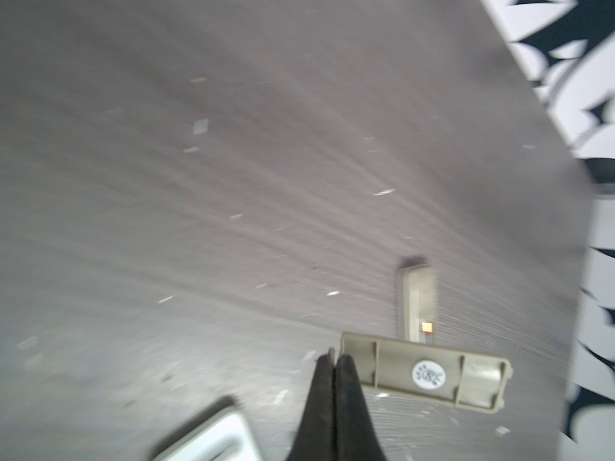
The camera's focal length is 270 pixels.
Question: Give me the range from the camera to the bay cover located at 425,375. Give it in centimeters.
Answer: 8.8 centimeters

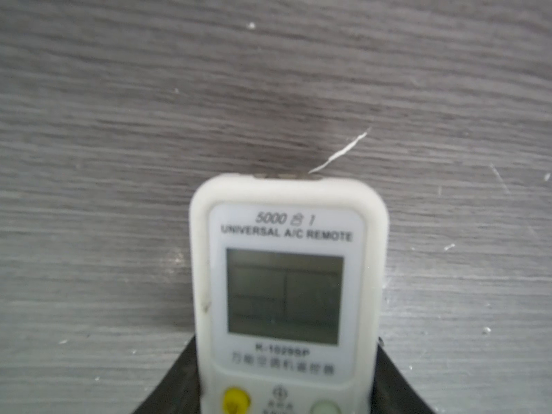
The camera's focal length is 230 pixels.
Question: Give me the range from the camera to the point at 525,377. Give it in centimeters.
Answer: 12.5 centimeters

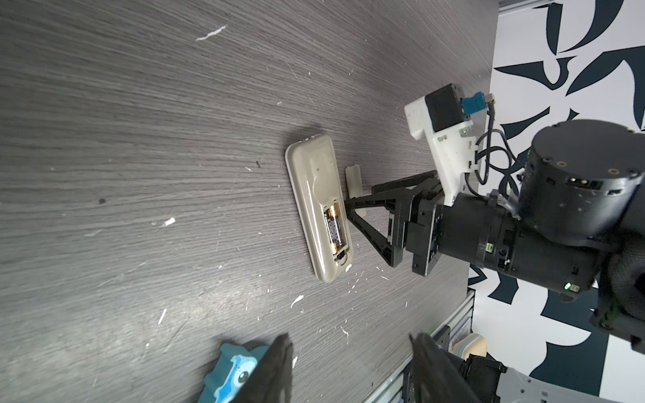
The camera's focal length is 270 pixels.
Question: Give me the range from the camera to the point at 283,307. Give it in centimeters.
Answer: 25.5 centimeters

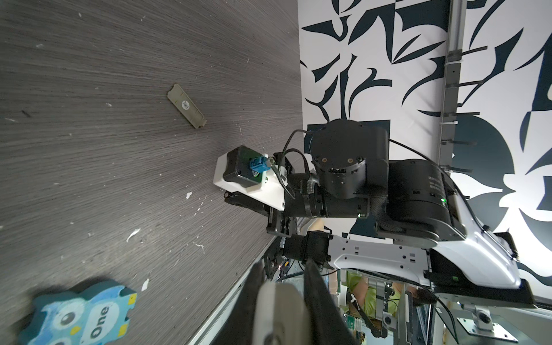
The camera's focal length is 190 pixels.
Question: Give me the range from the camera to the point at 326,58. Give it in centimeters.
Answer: 69.6 centimeters

